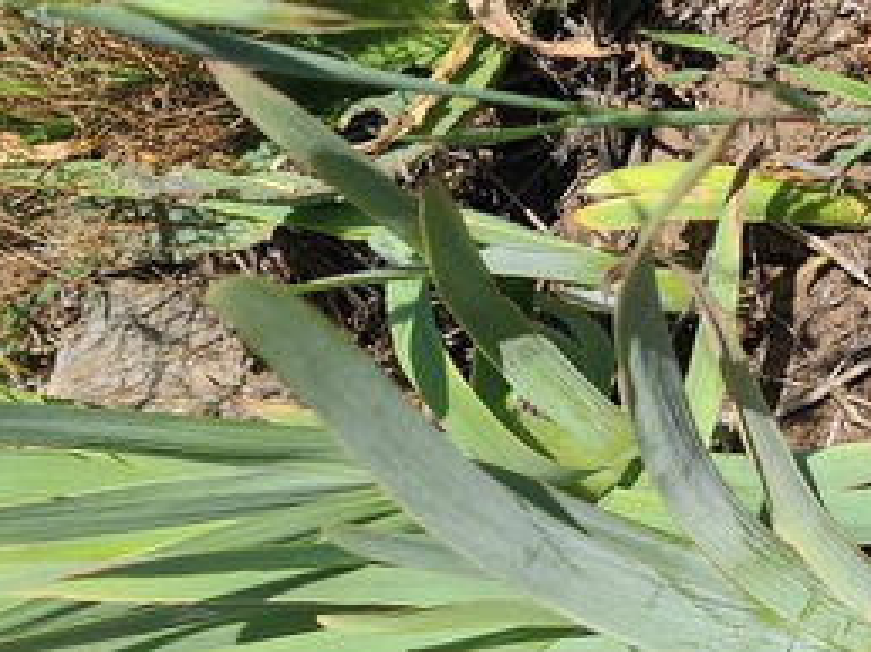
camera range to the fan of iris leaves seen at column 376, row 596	52.3 centimetres
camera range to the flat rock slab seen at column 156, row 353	78.1 centimetres
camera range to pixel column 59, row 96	71.1 centimetres
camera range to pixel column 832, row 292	62.4 centimetres
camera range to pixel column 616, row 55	67.0 centimetres
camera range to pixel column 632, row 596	49.5 centimetres
